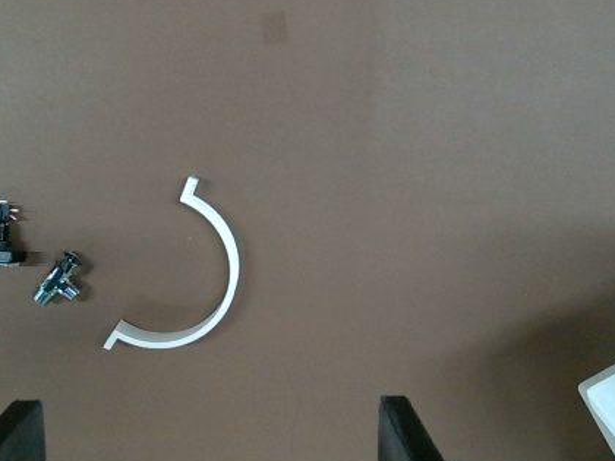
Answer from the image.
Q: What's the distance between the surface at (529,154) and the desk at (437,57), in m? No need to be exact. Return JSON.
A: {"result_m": 0.13}
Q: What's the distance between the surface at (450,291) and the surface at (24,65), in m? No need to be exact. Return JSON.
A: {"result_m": 0.48}
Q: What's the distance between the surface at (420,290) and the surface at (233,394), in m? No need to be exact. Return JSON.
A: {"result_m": 0.22}
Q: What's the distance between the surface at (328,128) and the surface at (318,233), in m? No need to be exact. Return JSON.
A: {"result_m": 0.10}
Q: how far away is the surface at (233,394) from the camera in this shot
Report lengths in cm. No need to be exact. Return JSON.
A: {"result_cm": 59}
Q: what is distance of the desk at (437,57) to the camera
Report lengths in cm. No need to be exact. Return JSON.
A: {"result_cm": 55}
